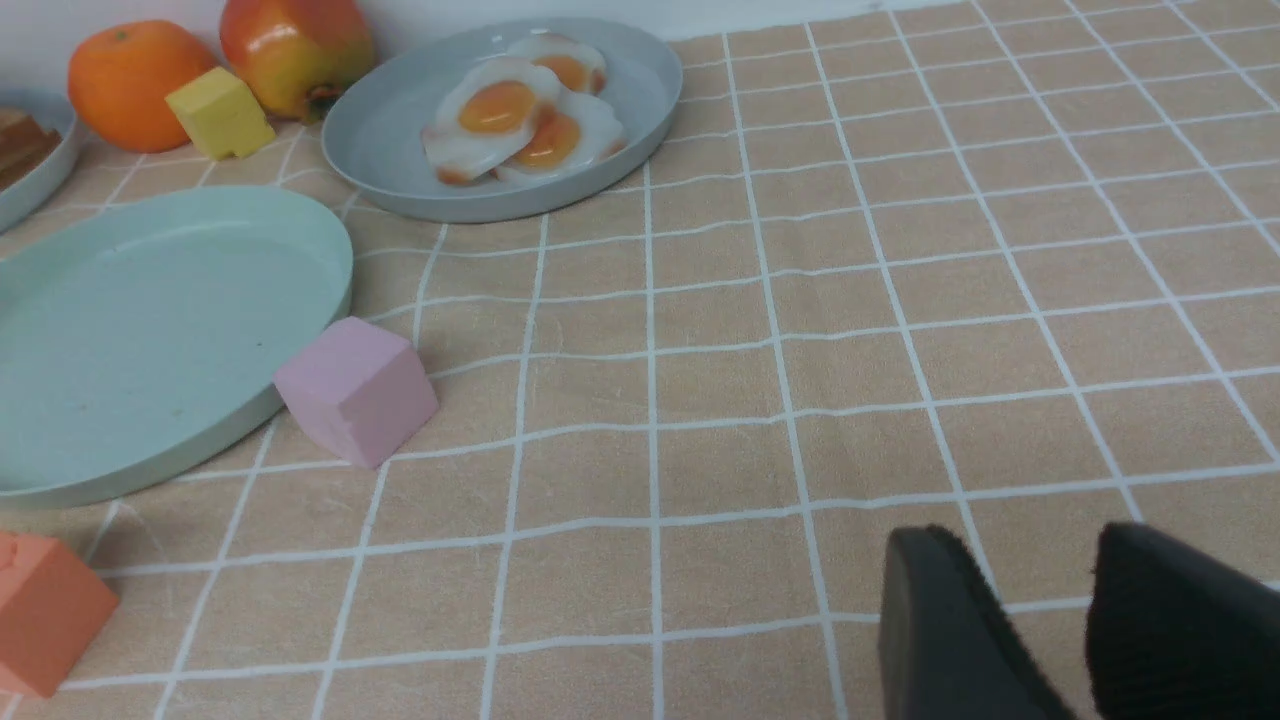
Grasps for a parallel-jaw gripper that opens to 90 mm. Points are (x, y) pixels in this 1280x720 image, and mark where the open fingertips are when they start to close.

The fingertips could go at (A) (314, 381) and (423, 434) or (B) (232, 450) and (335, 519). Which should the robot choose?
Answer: A

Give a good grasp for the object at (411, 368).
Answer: [[271, 414], [461, 399]]

